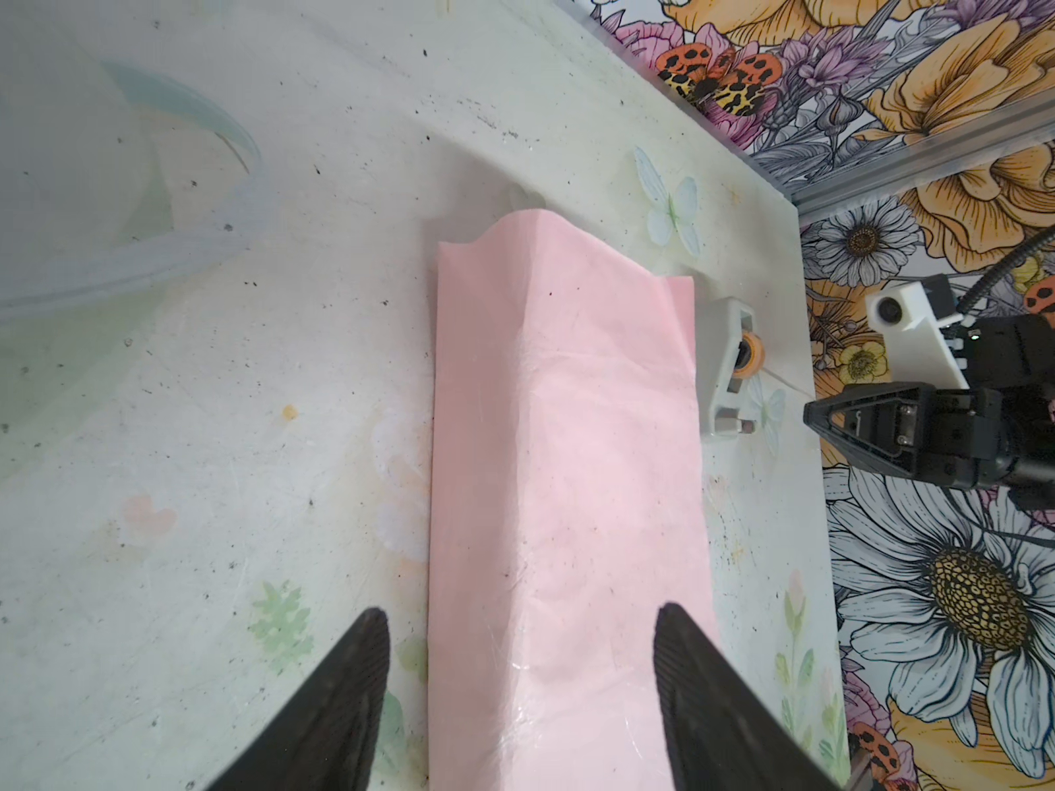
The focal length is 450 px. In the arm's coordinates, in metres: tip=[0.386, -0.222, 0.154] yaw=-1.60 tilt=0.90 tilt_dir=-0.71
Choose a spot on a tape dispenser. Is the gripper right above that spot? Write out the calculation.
Tape dispenser: at (726, 370)
Spot straight below the gripper: (325, 552)
Offset right in the picture ≈ 0.304 m
Offset up in the picture ≈ 0.113 m
Picture right, in the arm's axes = (cos(yaw), sin(yaw)) = (cos(-1.60), sin(-1.60)) = (-0.029, -1.000)
Picture up, in the arm's axes = (-sin(yaw), cos(yaw)) = (1.000, -0.029)
Move = offset right × picture right + offset up × picture up = 0.304 × (-0.029, -1.000) + 0.113 × (1.000, -0.029) = (0.104, -0.307) m
Target = tip + move = (0.386, -0.222) + (0.104, -0.307) = (0.490, -0.529) m
Distance to move = √(0.104² + (-0.307)²) = 0.324 m
Lined up (within 0.02 m)? 0.324 ≥ 0.02, so no
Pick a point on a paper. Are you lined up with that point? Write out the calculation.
Paper: at (559, 480)
Spot straight below the gripper: (325, 552)
Offset right in the picture ≈ 0.072 m
Offset up in the picture ≈ 0.030 m
Picture right, in the arm's axes = (cos(yaw), sin(yaw)) = (cos(-1.60), sin(-1.60)) = (-0.029, -1.000)
Picture up, in the arm's axes = (-sin(yaw), cos(yaw)) = (1.000, -0.029)
Move = offset right × picture right + offset up × picture up = 0.072 × (-0.029, -1.000) + 0.030 × (1.000, -0.029) = (0.028, -0.073) m
Target = tip + move = (0.386, -0.222) + (0.028, -0.073) = (0.414, -0.295) m
Distance to move = √(0.028² + (-0.073)²) = 0.078 m
Lined up (within 0.02 m)? 0.078 ≥ 0.02, so no
